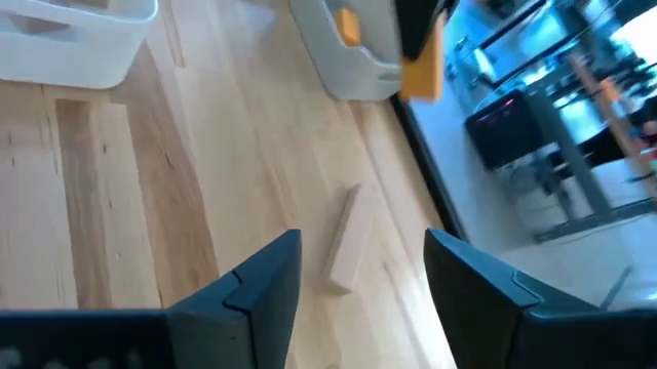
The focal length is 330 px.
Q1. Camera-to-plain light-wood plank at x=345, y=251 range? Use inches.
A1. 13.1

Q2. wrist camera: gripper needs up or down to point at the plain light-wood plank at x=345, y=251?
A2. down

